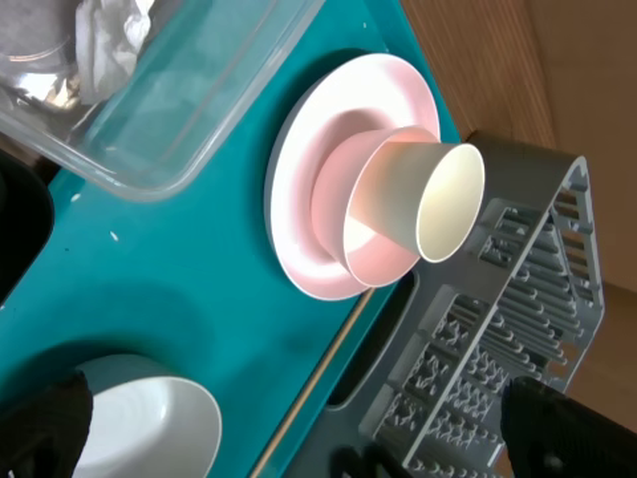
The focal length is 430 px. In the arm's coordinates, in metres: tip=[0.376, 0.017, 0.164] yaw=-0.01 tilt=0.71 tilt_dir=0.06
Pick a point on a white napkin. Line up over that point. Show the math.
White napkin: pixel (113, 20)
Spot straight below the gripper: (73, 201)
Offset right in the image ~ 0.018 m
Offset up in the image ~ 0.080 m
Image right, in the arm's axes = (cos(yaw), sin(yaw)) = (cos(-0.01), sin(-0.01)) = (1.000, -0.010)
Image up, in the arm's axes = (-sin(yaw), cos(yaw)) = (0.010, 1.000)
Move = offset right * image right + offset up * image up = 0.018 * (1.000, -0.010) + 0.080 * (0.010, 1.000) = (0.019, 0.080) m
Goal = tip + move = (0.376, 0.017) + (0.019, 0.080) = (0.395, 0.097) m
Length of the move = sqrt(0.019**2 + 0.080**2) = 0.082 m
Lined up before moving (within 0.02 m)? 0.082 >= 0.02, so no
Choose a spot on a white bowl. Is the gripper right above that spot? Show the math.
White bowl: pixel (154, 437)
Spot straight below the gripper: (73, 201)
Offset right in the image ~ 0.018 m
Offset up in the image ~ -0.168 m
Image right, in the arm's axes = (cos(yaw), sin(yaw)) = (cos(-0.01), sin(-0.01)) = (1.000, -0.010)
Image up, in the arm's axes = (-sin(yaw), cos(yaw)) = (0.010, 1.000)
Move = offset right * image right + offset up * image up = 0.018 * (1.000, -0.010) + (-0.168) * (0.010, 1.000) = (0.016, -0.168) m
Goal = tip + move = (0.376, 0.017) + (0.016, -0.168) = (0.392, -0.151) m
Length of the move = sqrt(0.016**2 + (-0.168)**2) = 0.169 m
Lined up (within 0.02 m)? 0.169 >= 0.02, so no
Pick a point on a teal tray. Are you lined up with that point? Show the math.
Teal tray: pixel (174, 294)
Spot straight below the gripper: (73, 201)
Offset right in the image ~ 0.047 m
Offset up in the image ~ -0.072 m
Image right, in the arm's axes = (cos(yaw), sin(yaw)) = (cos(-0.01), sin(-0.01)) = (1.000, -0.010)
Image up, in the arm's axes = (-sin(yaw), cos(yaw)) = (0.010, 1.000)
Move = offset right * image right + offset up * image up = 0.047 * (1.000, -0.010) + (-0.072) * (0.010, 1.000) = (0.046, -0.072) m
Goal = tip + move = (0.376, 0.017) + (0.046, -0.072) = (0.422, -0.055) m
Length of the move = sqrt(0.046**2 + (-0.072)**2) = 0.085 m
Lined up (within 0.02 m)? 0.085 >= 0.02, so no
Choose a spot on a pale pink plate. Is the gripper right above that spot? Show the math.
Pale pink plate: pixel (372, 94)
Spot straight below the gripper: (73, 201)
Offset right in the image ~ 0.204 m
Offset up in the image ~ 0.042 m
Image right, in the arm's axes = (cos(yaw), sin(yaw)) = (cos(-0.01), sin(-0.01)) = (1.000, -0.010)
Image up, in the arm's axes = (-sin(yaw), cos(yaw)) = (0.010, 1.000)
Move = offset right * image right + offset up * image up = 0.204 * (1.000, -0.010) + 0.042 * (0.010, 1.000) = (0.204, 0.040) m
Goal = tip + move = (0.376, 0.017) + (0.204, 0.040) = (0.580, 0.057) m
Length of the move = sqrt(0.204**2 + 0.040**2) = 0.208 m
Lined up (within 0.02 m)? 0.208 >= 0.02, so no
